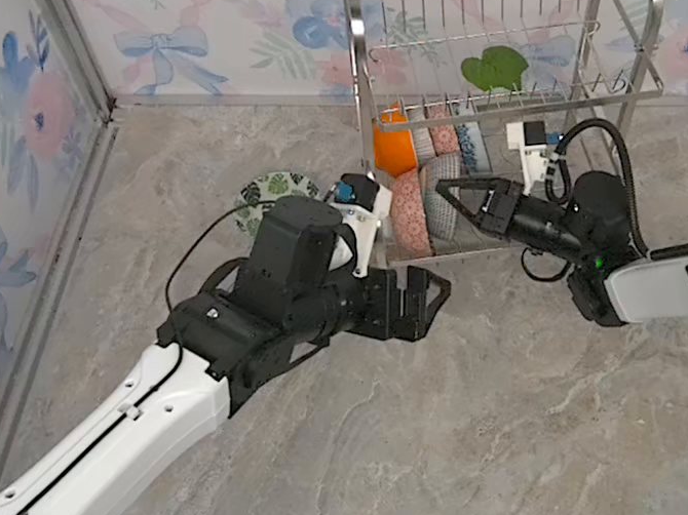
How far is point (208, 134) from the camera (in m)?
1.185
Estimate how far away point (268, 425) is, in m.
0.900
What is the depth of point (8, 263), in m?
1.001
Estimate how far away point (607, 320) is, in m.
0.820
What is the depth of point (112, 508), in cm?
44.4
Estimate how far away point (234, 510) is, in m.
0.840
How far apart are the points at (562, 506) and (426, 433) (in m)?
0.169
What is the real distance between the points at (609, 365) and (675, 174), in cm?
33.9
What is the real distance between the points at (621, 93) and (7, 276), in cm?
81.2
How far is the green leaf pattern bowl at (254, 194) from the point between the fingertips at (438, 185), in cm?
28.6
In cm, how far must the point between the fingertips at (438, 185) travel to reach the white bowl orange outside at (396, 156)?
10.5
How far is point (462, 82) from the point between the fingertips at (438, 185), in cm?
13.1
